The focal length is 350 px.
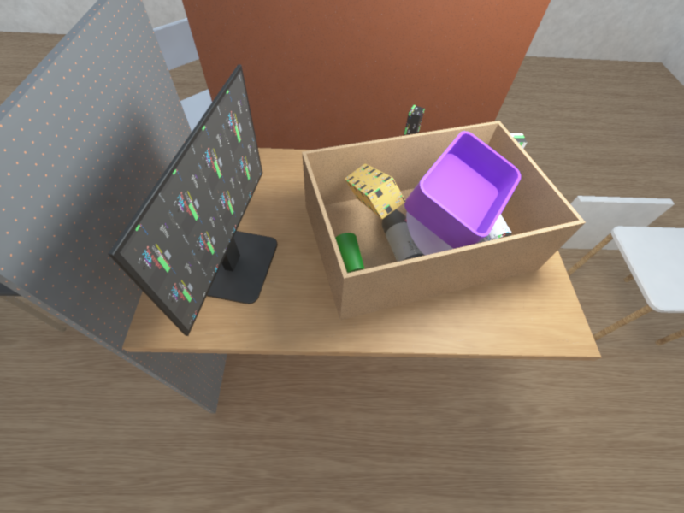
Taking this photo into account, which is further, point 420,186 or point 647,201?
point 647,201

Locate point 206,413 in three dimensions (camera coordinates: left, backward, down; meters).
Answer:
(0.607, -1.551, 0.703)

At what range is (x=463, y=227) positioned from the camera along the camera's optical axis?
77.5 centimetres

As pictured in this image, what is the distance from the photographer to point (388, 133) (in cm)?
157.6

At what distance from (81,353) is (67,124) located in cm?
145.7

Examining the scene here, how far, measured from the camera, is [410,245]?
0.94 m

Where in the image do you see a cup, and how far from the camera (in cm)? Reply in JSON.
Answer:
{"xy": [350, 251], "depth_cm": 93.1}

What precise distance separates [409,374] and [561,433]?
2.341 feet

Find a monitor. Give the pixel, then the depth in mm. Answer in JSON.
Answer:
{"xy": [202, 217], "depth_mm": 704}

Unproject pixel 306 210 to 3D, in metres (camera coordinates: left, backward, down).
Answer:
(0.112, -1.096, -0.145)

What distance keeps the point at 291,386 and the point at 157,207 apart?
1.28m

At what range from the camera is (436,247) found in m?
0.94

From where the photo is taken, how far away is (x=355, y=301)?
0.82 m

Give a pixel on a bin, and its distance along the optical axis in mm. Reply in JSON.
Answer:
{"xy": [463, 191], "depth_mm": 930}

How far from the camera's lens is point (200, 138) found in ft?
2.11

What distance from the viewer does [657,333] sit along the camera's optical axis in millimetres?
1856

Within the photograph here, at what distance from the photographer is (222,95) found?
2.289ft

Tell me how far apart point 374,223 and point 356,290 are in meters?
0.35

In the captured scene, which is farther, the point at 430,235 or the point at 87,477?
the point at 87,477

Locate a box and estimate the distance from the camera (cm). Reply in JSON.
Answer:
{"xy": [375, 190], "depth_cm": 81.3}

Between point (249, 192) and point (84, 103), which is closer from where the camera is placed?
point (84, 103)
